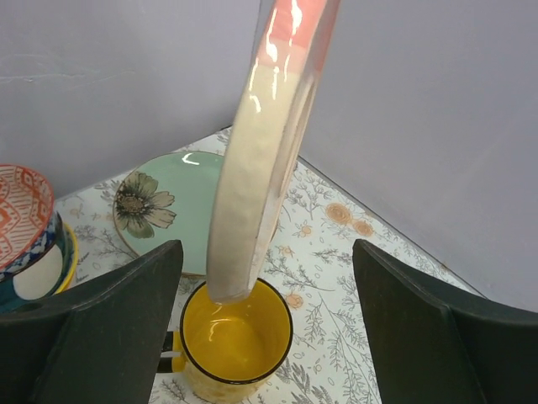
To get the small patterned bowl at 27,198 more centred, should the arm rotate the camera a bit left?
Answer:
Yes.
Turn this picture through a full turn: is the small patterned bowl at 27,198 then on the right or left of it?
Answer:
Left.
